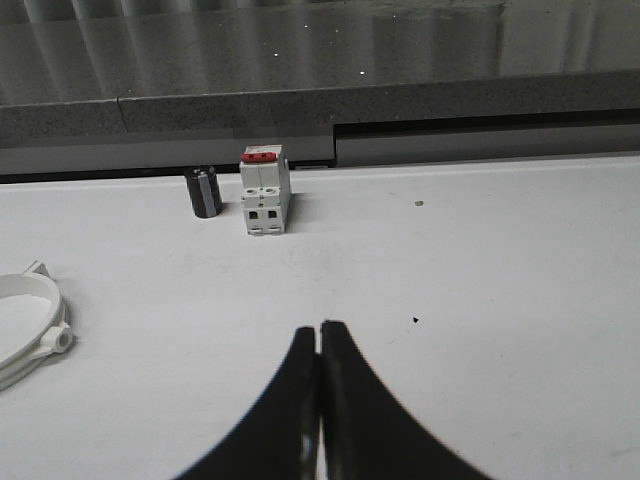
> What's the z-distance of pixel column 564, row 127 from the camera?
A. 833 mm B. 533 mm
B
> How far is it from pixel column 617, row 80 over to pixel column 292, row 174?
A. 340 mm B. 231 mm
A
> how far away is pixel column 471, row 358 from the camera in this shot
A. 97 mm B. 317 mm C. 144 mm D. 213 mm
B
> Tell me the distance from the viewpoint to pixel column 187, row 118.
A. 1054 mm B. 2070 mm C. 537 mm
C
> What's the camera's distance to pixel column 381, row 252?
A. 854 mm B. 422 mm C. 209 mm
B
